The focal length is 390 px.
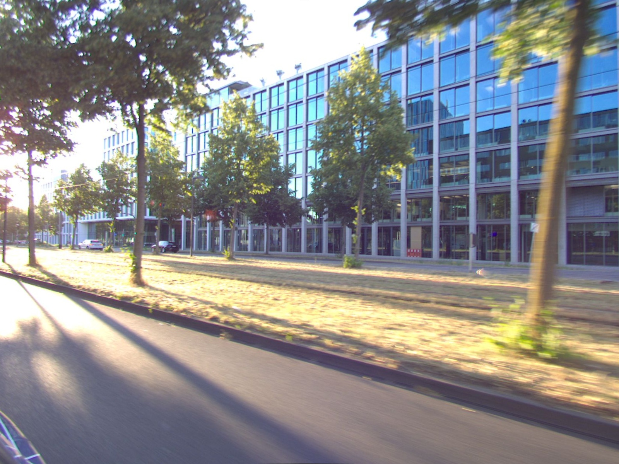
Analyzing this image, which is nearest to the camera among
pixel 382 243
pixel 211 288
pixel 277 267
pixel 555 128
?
pixel 555 128

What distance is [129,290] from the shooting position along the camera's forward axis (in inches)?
362

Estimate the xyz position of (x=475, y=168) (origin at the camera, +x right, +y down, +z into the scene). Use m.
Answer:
(16.37, -6.10, 38.14)

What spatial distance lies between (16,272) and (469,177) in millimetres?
36573

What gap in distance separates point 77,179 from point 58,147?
33.9 metres

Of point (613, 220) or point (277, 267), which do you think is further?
point (613, 220)

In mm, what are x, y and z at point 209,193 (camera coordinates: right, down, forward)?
(-12367, -4671, 47816)

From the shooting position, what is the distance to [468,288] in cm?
1136

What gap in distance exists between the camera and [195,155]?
70.5 m

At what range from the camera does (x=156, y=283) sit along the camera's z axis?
12.2 metres

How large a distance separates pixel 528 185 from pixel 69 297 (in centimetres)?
3685

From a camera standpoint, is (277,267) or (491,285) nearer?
(491,285)

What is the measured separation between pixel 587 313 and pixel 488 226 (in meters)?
34.0

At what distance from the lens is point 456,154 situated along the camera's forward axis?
39441 mm

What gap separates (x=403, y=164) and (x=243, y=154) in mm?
11079

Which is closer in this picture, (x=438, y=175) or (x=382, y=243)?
(x=438, y=175)

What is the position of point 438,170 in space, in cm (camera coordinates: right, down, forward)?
(1348, -625, 4054)

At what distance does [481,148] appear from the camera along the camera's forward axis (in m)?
38.0

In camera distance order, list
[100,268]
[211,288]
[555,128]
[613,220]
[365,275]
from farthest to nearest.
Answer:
1. [613,220]
2. [100,268]
3. [365,275]
4. [211,288]
5. [555,128]

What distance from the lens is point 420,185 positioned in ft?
138

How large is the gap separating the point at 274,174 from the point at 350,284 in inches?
1167

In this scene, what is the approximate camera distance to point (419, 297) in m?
9.29

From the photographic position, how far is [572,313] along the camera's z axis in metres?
7.38
